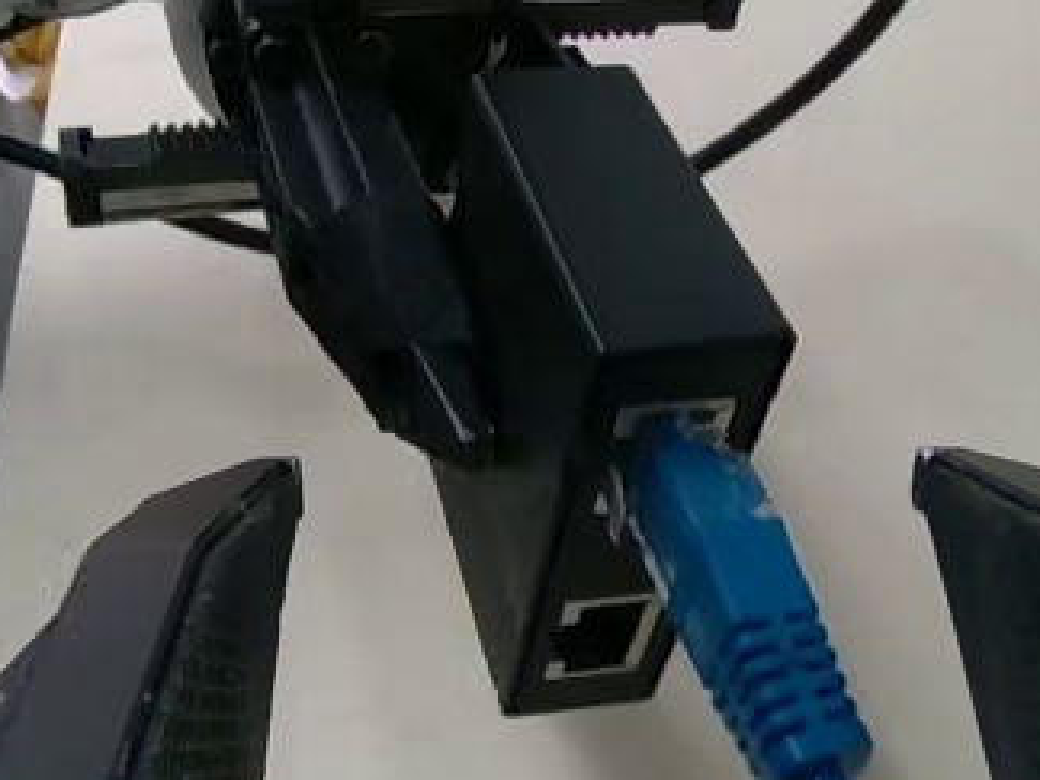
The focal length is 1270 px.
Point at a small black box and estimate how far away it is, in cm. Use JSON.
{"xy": [621, 303], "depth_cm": 12.4}
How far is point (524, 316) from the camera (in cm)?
13.4
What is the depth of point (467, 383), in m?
0.140
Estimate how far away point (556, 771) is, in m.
0.225
